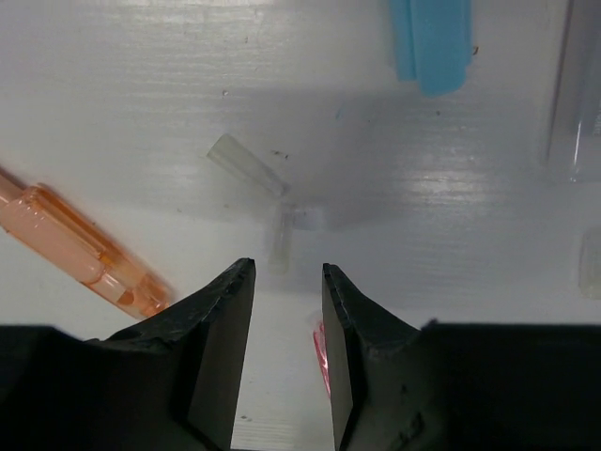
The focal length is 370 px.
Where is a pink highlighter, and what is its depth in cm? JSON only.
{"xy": [36, 216], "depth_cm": 15.7}
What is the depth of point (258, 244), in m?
0.173
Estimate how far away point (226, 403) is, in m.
0.104
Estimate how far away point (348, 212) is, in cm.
16.1
